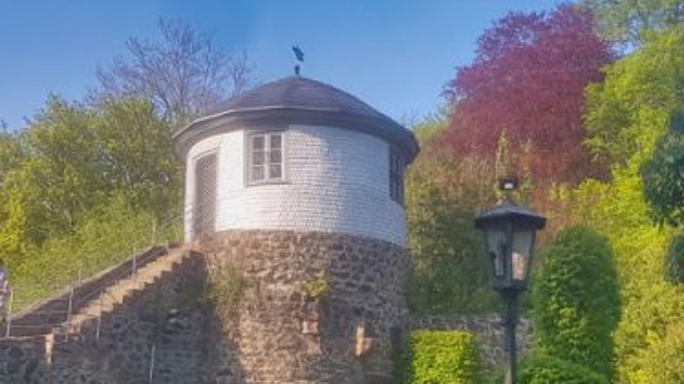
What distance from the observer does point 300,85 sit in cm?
2147

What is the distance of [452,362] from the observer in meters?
20.3

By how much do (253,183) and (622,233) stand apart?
11.4m

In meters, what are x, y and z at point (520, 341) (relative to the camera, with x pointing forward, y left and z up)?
(21.32, -3.63, -3.03)

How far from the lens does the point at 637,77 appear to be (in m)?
30.0

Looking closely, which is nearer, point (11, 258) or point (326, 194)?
point (326, 194)

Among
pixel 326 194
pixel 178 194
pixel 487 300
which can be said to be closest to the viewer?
pixel 326 194

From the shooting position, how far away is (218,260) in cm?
2043

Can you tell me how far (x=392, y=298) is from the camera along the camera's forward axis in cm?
2081

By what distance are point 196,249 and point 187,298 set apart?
107 cm

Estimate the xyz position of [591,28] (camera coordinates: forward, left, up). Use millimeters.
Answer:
(35462, -8445, 5533)

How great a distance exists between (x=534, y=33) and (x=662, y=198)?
25389mm

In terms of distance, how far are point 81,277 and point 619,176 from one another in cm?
1473

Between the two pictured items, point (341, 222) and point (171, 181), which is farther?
point (171, 181)

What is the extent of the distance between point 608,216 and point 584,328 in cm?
1588

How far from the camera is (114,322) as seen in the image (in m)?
18.9

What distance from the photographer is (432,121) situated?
1556 inches

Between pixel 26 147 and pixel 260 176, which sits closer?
pixel 260 176

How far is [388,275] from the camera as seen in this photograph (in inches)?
820

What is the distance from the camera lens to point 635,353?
22437 millimetres

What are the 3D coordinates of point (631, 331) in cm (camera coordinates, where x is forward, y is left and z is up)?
(2254, -626, -302)

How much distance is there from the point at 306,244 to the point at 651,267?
834cm

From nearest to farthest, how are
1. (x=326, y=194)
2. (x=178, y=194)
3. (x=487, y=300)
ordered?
1. (x=326, y=194)
2. (x=487, y=300)
3. (x=178, y=194)
